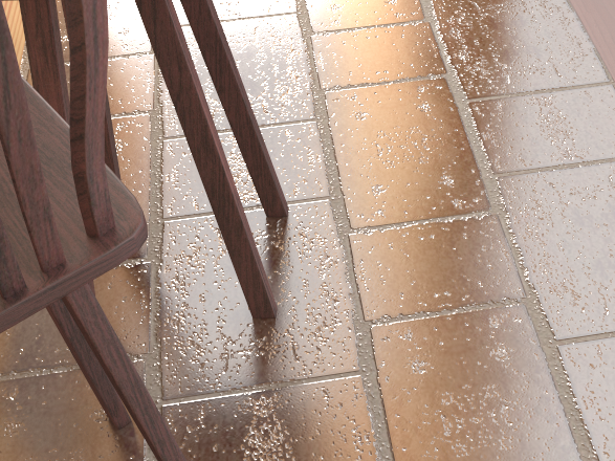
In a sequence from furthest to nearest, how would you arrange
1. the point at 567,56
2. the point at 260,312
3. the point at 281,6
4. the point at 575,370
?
the point at 281,6 → the point at 567,56 → the point at 260,312 → the point at 575,370

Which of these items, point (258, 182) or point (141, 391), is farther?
point (258, 182)

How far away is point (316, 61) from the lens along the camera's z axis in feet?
8.73

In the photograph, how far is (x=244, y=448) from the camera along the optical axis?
1823 millimetres

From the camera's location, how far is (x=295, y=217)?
7.34 ft

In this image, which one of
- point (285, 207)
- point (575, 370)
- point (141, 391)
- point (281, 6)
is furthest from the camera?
point (281, 6)

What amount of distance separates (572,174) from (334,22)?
0.92m

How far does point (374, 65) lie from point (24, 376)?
1267 mm

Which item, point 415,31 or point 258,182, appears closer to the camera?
point 258,182

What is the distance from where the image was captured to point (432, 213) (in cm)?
221

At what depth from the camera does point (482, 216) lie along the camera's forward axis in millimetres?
2189

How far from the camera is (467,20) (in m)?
2.74

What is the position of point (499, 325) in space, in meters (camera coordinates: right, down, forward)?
(0.41, 0.20, 1.97)

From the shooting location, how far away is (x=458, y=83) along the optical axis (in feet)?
8.34

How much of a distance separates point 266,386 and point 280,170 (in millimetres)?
644

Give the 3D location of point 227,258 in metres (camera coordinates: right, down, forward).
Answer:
(-0.18, 0.06, 2.17)

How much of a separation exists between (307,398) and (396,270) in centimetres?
38

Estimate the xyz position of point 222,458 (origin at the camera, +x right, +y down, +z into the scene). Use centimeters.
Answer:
(-16, 44, 181)

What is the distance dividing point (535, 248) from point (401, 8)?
1038mm

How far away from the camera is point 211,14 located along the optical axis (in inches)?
70.1

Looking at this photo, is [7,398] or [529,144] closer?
[7,398]

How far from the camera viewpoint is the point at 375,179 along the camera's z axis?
2304 mm

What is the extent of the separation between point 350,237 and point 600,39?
105 cm
